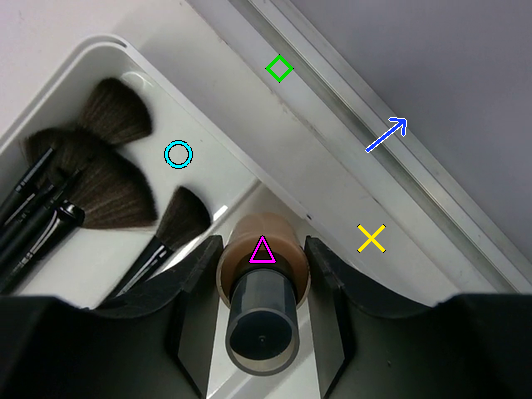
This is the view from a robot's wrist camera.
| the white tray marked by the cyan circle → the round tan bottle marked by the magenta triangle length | 96mm. |
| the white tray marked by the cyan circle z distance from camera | 187mm. |
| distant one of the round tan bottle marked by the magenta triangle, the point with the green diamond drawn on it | The point with the green diamond drawn on it. |
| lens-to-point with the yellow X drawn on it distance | 192mm. |
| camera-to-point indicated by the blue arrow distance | 203mm. |
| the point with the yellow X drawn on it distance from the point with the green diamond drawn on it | 119mm. |
